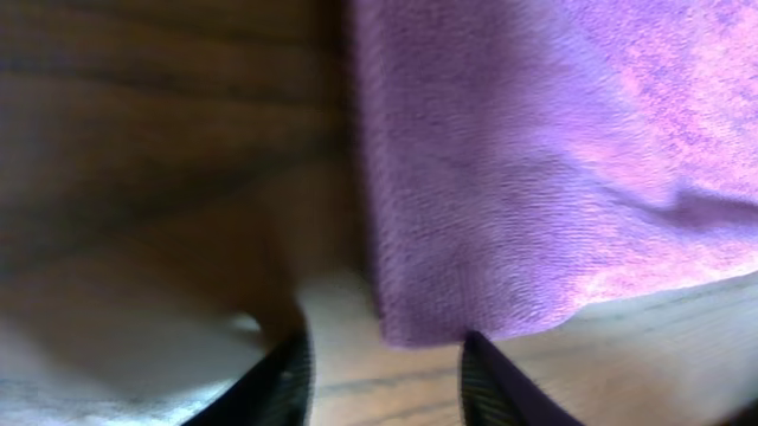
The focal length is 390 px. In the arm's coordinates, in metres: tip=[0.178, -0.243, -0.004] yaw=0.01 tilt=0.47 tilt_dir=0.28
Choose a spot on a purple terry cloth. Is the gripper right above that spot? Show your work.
Purple terry cloth: pixel (559, 111)
Where the gripper would land: (366, 332)
Error right in the image ≈ 0.051 m
Error up in the image ≈ 0.056 m
Image right, in the arm's axes = (cos(yaw), sin(yaw)) = (cos(0.01), sin(0.01)) = (1.000, 0.010)
Image up, in the arm's axes = (-sin(yaw), cos(yaw)) = (-0.010, 1.000)
Move = error right × image right + error up × image up = 0.051 × (1.000, 0.010) + 0.056 × (-0.010, 1.000) = (0.050, 0.057) m
Target = tip + move = (0.178, -0.243) + (0.050, 0.057) = (0.228, -0.186) m
Length of the move = √(0.050² + 0.057²) = 0.076 m
Lined up (within 0.02 m)? 0.076 ≥ 0.02, so no
